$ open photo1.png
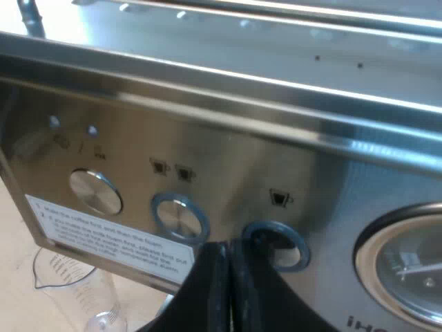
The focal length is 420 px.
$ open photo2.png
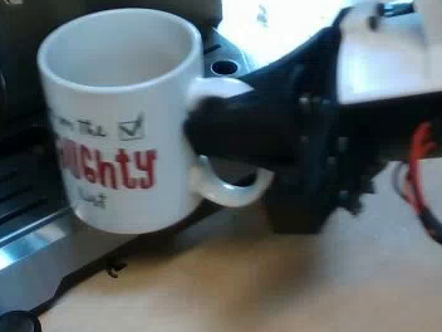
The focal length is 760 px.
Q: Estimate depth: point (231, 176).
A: Approximately 40.9 cm
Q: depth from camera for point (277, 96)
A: Approximately 33.5 cm
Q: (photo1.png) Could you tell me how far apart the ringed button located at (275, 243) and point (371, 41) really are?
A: Approximately 5.8 cm
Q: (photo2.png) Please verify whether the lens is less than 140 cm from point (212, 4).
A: Yep
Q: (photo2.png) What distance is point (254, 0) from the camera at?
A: Approximately 74.0 cm
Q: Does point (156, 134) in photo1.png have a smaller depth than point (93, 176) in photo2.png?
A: Yep
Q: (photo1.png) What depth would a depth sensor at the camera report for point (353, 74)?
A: Approximately 8.9 cm
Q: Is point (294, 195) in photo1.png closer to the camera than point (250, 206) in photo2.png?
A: Yep
